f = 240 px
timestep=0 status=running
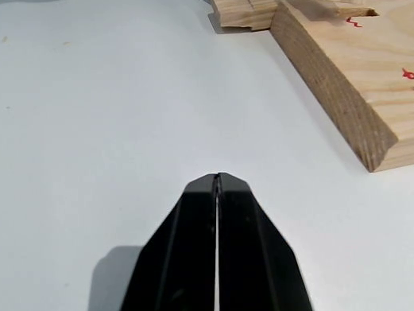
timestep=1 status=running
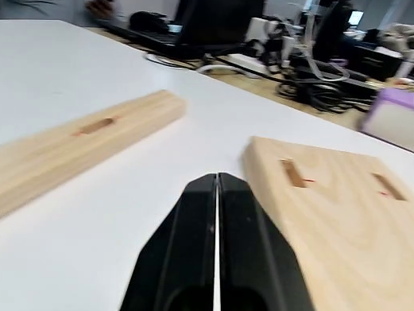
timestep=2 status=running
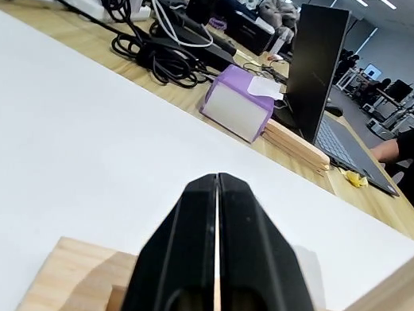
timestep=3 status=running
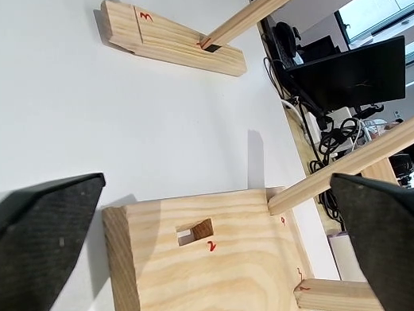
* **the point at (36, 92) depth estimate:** 14.3 centimetres
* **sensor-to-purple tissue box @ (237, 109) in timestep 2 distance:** 36.0 centimetres
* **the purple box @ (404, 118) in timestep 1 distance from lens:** 35.6 centimetres
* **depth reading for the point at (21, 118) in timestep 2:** 19.3 centimetres
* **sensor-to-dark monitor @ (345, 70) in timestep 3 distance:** 58.7 centimetres
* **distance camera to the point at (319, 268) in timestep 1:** 11.5 centimetres
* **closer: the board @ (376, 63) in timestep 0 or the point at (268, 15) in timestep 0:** the board @ (376, 63) in timestep 0
